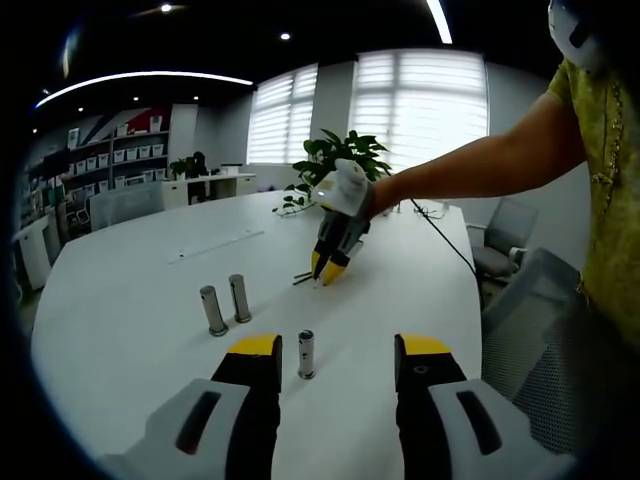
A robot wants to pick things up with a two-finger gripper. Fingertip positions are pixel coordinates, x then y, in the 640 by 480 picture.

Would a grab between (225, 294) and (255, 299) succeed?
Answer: Yes

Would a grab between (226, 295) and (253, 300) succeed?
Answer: Yes

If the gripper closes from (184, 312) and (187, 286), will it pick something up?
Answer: No

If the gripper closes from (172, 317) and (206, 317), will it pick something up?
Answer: No

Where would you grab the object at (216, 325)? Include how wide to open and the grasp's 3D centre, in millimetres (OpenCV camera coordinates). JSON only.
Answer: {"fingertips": [[197, 314], [227, 306]], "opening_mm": 41, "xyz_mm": [-147, 81, 215]}

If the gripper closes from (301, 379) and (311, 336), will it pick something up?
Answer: Yes

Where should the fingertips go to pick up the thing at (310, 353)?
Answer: [[287, 355], [324, 356]]

